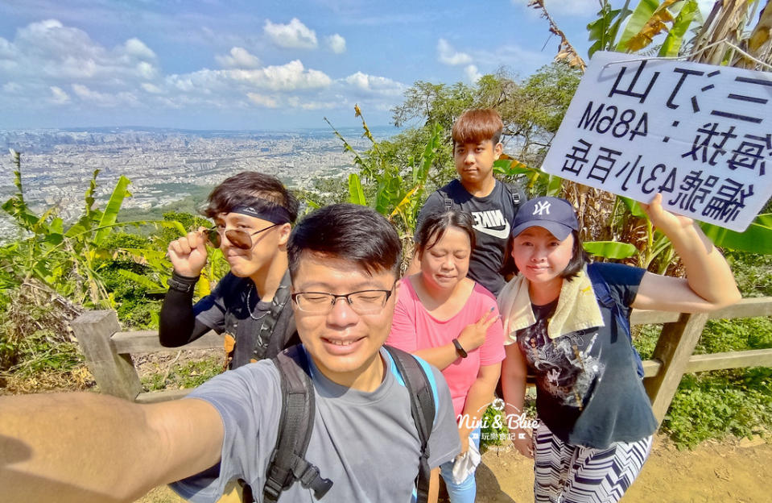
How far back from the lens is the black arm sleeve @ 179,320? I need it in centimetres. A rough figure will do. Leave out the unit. 111
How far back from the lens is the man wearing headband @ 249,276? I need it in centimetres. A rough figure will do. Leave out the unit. 111
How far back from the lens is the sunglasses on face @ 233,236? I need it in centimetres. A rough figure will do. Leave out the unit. 104
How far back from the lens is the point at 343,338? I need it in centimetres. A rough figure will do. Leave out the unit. 75
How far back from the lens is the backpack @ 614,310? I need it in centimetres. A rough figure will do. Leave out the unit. 104
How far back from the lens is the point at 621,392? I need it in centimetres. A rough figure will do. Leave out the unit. 106
